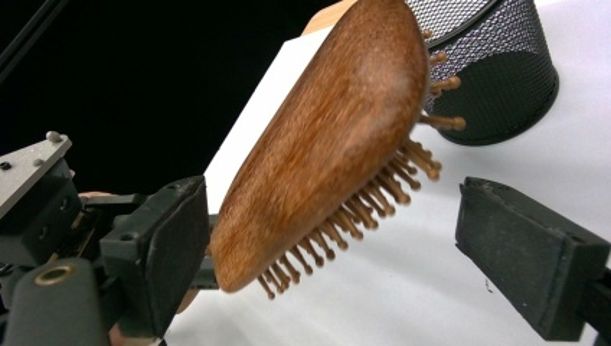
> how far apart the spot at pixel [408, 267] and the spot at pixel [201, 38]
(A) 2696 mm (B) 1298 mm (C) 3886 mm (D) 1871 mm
B
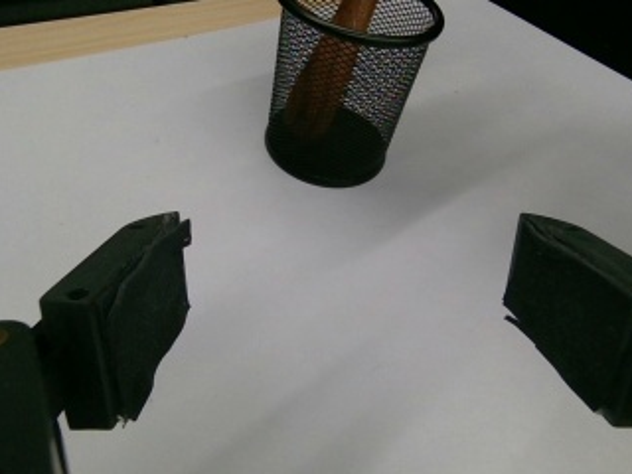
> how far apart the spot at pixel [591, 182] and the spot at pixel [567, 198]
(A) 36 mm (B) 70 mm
A
